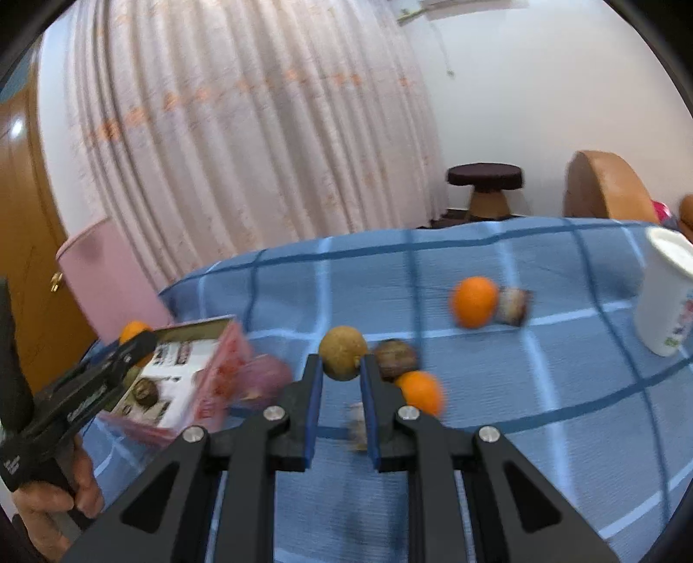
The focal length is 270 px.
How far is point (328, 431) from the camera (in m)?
0.184
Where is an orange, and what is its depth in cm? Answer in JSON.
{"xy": [475, 296], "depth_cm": 21.0}
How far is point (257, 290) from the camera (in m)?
0.350
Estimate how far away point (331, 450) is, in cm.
16.9
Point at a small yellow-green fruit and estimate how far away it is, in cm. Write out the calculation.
Position in the image: (342, 347)
Opposite edges: (330, 377), (352, 327)
Size in the image = √((352 − 330)² + (377 − 327)²) = 55 px
True size ≈ 2.8 cm
Depth = focal length × true size / size in the image = 270 × 2.8 / 55 = 13.7 cm
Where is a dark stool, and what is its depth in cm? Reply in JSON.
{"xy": [489, 179], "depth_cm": 149.5}
